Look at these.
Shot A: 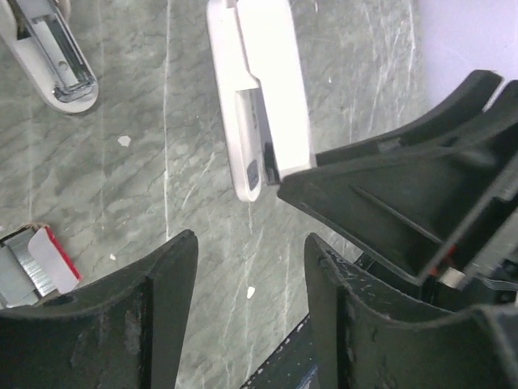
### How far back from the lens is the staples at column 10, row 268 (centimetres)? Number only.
15.9

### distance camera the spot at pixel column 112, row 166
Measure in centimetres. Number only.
20.2

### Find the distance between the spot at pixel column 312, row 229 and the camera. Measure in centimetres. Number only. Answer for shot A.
35.1

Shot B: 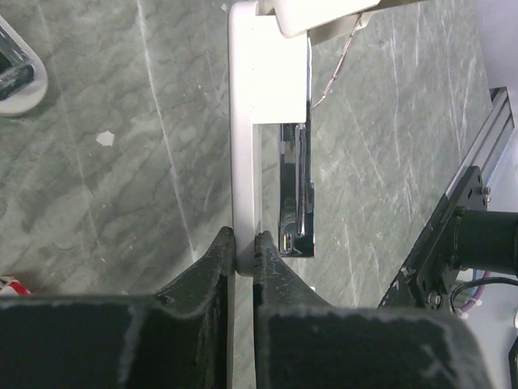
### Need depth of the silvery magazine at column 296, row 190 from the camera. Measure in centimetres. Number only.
13.5

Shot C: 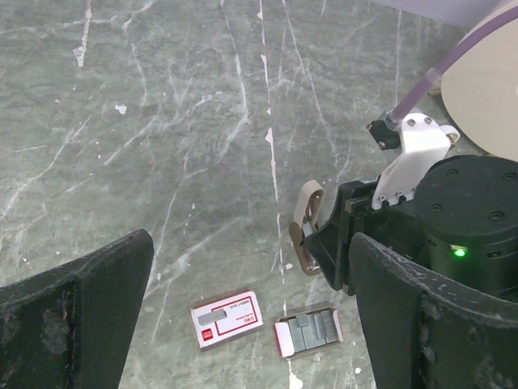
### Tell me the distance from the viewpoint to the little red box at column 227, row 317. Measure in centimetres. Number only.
34.9

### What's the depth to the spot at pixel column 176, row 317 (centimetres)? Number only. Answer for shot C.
34.7

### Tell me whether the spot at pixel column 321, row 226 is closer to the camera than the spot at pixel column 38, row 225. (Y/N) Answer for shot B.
N

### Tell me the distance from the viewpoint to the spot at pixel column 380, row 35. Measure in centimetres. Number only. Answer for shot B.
29.0

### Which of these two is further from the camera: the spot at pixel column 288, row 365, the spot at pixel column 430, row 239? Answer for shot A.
spot at pixel column 288, row 365

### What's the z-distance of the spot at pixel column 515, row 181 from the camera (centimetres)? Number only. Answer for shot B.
55.0

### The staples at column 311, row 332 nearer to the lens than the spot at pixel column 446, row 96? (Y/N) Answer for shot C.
Y

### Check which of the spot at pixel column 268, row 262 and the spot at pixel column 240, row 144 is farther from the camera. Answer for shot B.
spot at pixel column 240, row 144

